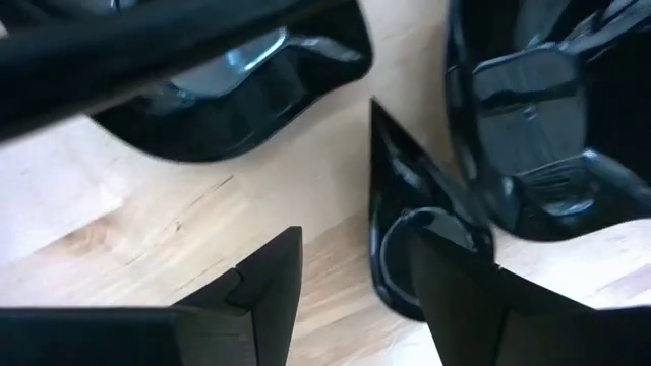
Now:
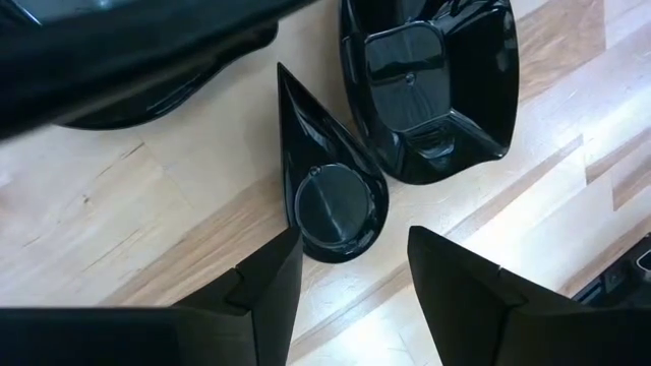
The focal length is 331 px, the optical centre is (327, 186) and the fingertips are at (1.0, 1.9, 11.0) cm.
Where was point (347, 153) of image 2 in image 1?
[445, 196]
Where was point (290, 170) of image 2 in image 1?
[378, 211]
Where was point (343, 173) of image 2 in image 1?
[440, 218]
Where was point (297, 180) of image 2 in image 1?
[386, 223]
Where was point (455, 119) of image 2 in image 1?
[592, 162]
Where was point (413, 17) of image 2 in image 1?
[539, 39]
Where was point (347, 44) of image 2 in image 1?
[453, 73]
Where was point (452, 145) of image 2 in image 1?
[588, 198]
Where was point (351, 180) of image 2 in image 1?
[449, 227]
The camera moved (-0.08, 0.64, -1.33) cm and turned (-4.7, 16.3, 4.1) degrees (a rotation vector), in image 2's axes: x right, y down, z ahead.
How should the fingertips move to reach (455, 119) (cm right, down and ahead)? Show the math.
In image 1: (592, 162)
Lens distortion: small
With the camera's turn undone = (592, 162) rotated by (4.7, -16.3, -4.1) degrees = (462, 127)
Shift in y = 127 − 119 = 8 px, too small to triangulate
Depth by eye ≈ 15.1 cm
Right of the camera = (x − centre x) × depth ÷ focal length = (455 − 327) × 15.1 ÷ 331 = 5.8 cm
Down from the camera = (y − centre y) × depth ÷ focal length = (119 − 186) × 15.1 ÷ 331 = -3.1 cm
From the fingertips = (right, down, depth) − fingertips = (5.8, -3.1, 15.1) − (1.0, 1.9, 11.0) = (4.8, -5.0, 4.1) cm
Between the fingers? no
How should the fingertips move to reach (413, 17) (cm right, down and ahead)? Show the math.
In image 1: (539, 39)
Lens distortion: small
With the camera's turn undone = (539, 39) rotated by (4.7, -16.3, -4.1) degrees = (419, 15)
Shift in x = 419 − 413 = 6 px, too small to triangulate
Depth by eye ≈ 13.1 cm
Right of the camera = (x − centre x) × depth ÷ focal length = (413 − 327) × 13.1 ÷ 331 = 3.4 cm
Down from the camera = (y − centre y) × depth ÷ focal length = (17 − 186) × 13.1 ÷ 331 = -6.7 cm
From the fingertips = (right, down, depth) − fingertips = (3.4, -6.7, 13.1) − (1.0, 1.9, 11.0) = (2.4, -8.6, 2.1) cm
Between the fingers? no
